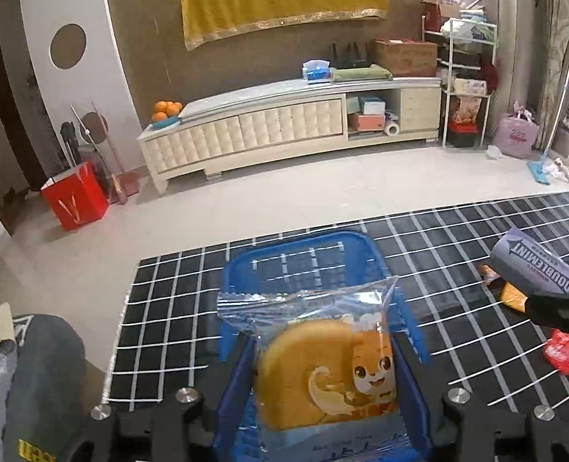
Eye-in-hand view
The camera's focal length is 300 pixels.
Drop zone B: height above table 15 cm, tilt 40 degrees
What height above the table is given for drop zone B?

The height given for drop zone B is 15 cm above the table.

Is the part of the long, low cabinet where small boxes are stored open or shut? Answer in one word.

Open

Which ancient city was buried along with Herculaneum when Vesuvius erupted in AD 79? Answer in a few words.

Pompeii

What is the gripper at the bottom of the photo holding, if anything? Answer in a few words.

A clear plastic bag with a cartoon animal

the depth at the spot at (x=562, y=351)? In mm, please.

266

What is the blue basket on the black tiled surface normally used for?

It is normally used for holding or carrying things.

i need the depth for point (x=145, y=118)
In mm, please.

1790

